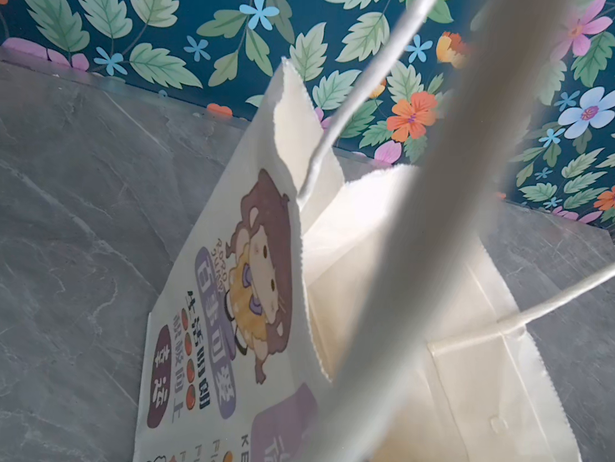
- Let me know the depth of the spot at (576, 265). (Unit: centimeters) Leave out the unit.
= 63.6
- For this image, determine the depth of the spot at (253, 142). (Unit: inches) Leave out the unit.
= 6.9
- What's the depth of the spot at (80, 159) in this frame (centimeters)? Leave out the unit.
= 41.3
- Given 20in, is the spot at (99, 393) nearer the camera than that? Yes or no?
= Yes.
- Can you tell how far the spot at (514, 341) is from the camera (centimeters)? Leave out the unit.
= 19.0
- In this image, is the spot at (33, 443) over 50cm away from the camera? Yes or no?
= No.
